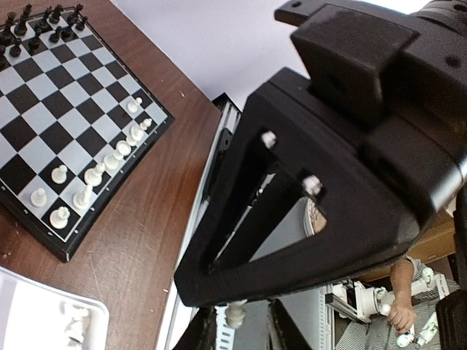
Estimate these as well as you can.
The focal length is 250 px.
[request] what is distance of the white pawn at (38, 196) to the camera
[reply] approximately 17.6 cm
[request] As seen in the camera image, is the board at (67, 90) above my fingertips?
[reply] yes
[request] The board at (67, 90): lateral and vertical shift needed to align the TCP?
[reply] 21.5 cm left, 9.1 cm up
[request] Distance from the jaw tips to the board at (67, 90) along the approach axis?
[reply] approximately 19.7 cm
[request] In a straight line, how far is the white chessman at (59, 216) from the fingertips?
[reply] approximately 18.9 cm
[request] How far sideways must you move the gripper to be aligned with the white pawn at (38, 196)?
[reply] 19.0 cm left
